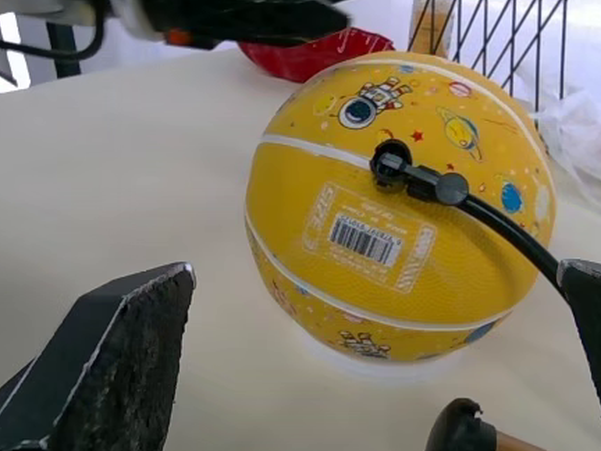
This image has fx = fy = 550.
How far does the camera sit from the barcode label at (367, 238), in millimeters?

Approximately 249 mm

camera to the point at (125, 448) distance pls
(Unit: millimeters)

Approximately 71 mm

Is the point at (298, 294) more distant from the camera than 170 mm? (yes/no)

Yes

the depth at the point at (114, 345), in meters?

Approximately 0.070 m

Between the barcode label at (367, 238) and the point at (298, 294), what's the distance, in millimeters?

Approximately 53 mm

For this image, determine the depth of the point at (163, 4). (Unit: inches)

Approximately 10.6 in

